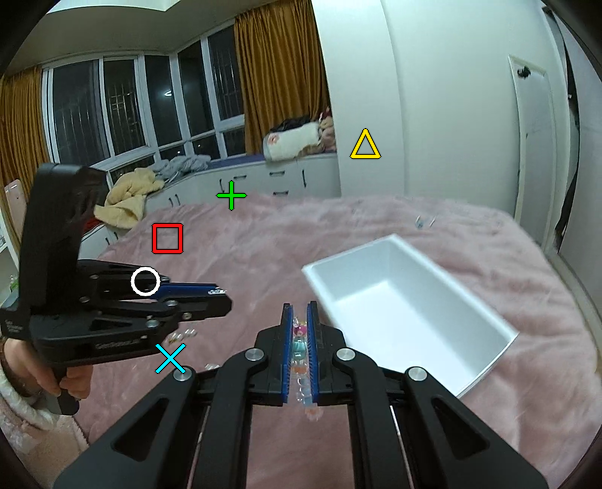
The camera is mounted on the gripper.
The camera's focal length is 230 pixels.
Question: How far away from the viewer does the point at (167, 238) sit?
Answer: 0.789 m

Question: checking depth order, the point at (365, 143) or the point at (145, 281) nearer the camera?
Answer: the point at (145, 281)

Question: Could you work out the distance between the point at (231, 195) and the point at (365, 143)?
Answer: 1.300 m

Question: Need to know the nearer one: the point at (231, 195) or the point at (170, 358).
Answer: the point at (170, 358)

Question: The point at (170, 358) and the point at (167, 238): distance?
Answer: 0.594 m

